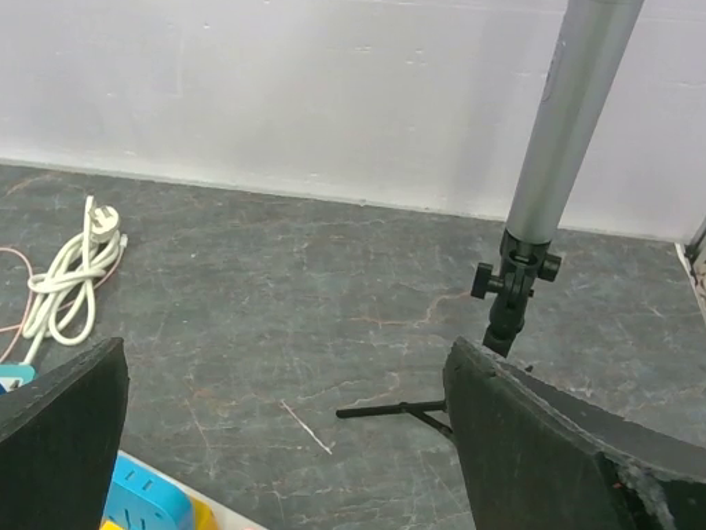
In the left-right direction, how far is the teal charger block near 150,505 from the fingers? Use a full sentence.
The TCP must translate sideways to align with the teal charger block near 150,505, by 7.8 centimetres to the left.
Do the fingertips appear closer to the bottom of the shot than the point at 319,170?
Yes.
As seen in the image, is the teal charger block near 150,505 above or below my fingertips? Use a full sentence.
In the image, the teal charger block near 150,505 is below the fingertips.
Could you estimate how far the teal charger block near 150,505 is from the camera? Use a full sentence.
The depth of the teal charger block near 150,505 is 33.6 centimetres.
